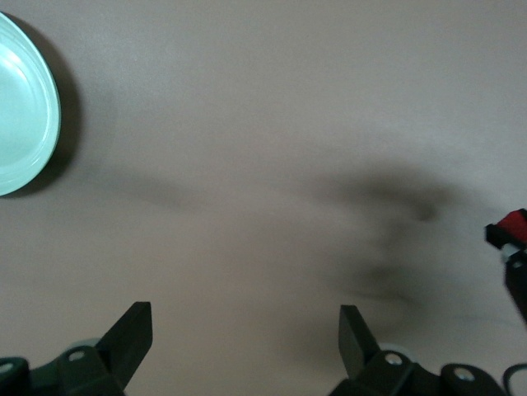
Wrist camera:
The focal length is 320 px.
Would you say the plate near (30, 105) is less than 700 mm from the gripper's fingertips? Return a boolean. true
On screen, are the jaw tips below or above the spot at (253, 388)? above
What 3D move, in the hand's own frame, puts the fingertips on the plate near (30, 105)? 238 mm left, 148 mm up, 181 mm forward
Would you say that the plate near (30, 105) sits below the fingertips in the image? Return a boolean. false
